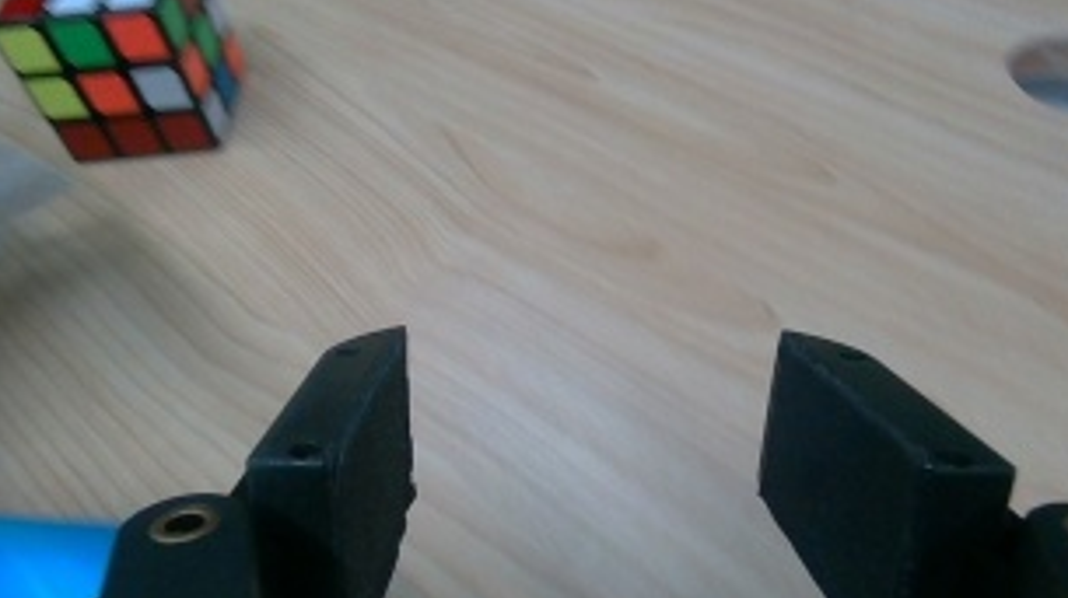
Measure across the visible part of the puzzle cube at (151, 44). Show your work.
True span ≈ 7.8 cm
Edge pixels: (4, 57), (234, 37)
Span in the image = √((234 - 4)² + (57 - 37)²) = 231 px
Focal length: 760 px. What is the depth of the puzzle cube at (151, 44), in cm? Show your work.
Depth = focal length · true span / span in the image = 760 · 7.8 / 231 = 25.7 cm
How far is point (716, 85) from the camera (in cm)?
28.0
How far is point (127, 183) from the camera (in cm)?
27.3
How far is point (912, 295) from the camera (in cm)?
21.5
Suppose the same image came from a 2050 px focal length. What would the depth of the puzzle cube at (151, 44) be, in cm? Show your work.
Depth = focal length · true span / span in the image = 2050 · 7.8 / 231 = 69.2 cm
